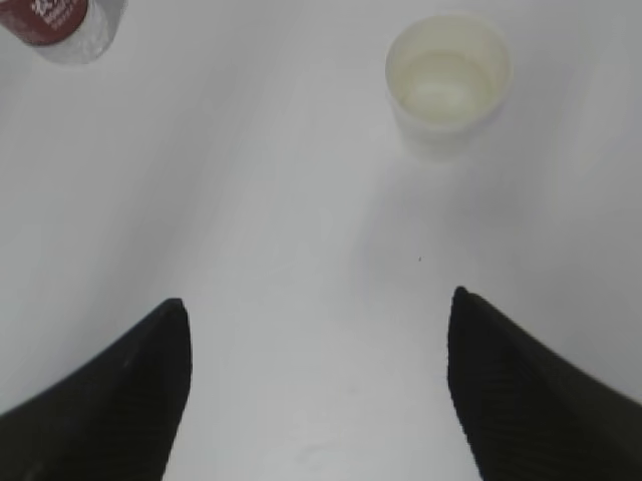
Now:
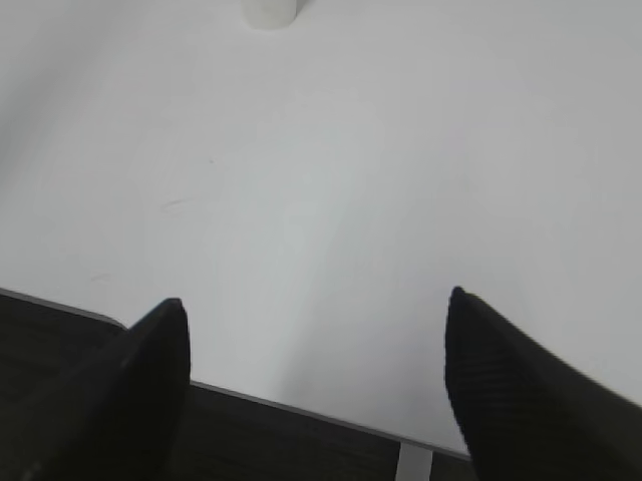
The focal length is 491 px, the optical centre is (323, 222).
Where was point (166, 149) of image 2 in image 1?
[310, 362]
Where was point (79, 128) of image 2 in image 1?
[215, 320]
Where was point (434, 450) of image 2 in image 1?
out of view
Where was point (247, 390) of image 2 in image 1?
out of view
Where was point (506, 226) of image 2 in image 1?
out of view
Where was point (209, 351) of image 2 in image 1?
out of view
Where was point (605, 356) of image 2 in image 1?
out of view
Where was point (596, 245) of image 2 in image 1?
out of view
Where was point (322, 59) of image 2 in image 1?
[509, 219]
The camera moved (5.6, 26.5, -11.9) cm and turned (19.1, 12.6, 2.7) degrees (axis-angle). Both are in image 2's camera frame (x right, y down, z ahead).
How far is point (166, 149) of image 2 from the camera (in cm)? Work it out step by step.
Match in image 1: (310, 362)
Lens distortion: small
Without the rotation = (310, 362) rotated by (-19.1, -12.6, -2.7) degrees = (199, 579)
Parallax in y = 579 - 149 = 430 px
Pixels from centre = 579 - 222 = 357 px
Depth = (focal length * move down - pixels from centre * move ahead) / parallax = (491 * 26.5 - 357 * (-11.9)) / 430 = (13011.5 - (-4248.3)) / 430 = 17259.8 / 430 = 40.1 cm
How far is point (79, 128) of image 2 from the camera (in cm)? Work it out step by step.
Match in image 1: (215, 320)
Lens distortion: small
Without the rotation = (215, 320) rotated by (-19.1, -12.6, -2.7) degrees = (78, 538)
Parallax in y = 538 - 128 = 410 px
Pixels from centre = 538 - 222 = 316 px
Depth = (focal length * move down - pixels from centre * move ahead) / parallax = (491 * 26.5 - 316 * (-11.9)) / 410 = (13011.5 - (-3760.4)) / 410 = 16771.9 / 410 = 40.9 cm
